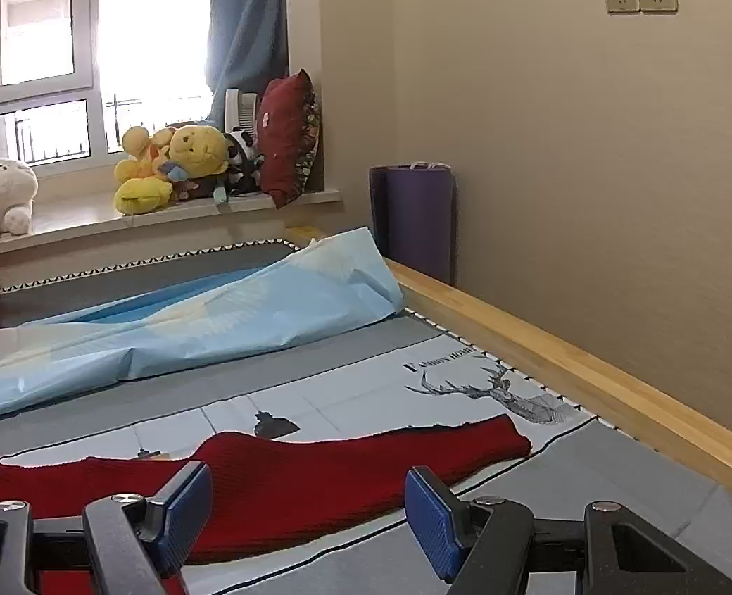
- the wooden bed rail at x=630, y=400 distance from lens: 59.3 centimetres
- the light blue cover at x=146, y=336 depth (from camera): 81.5 centimetres
- foreground pick, the spot at pixel x=684, y=565 vs the spot at pixel x=218, y=180: The spot at pixel x=684, y=565
- the spot at pixel x=615, y=274 to the light blue cover at x=146, y=336 straight line: 93.4 centimetres
- the spot at pixel x=582, y=361 distance to camera: 69.3 centimetres
